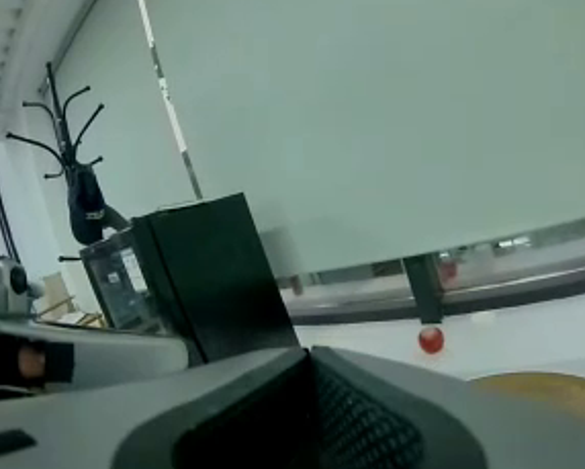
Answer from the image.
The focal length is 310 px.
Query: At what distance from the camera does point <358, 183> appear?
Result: 95.5 cm
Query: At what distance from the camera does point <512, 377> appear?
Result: 58.1 cm
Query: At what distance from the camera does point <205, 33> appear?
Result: 110.2 cm
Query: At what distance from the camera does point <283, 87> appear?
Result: 98.9 cm
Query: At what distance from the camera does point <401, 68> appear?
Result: 76.4 cm
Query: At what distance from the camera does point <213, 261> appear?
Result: 81.9 cm
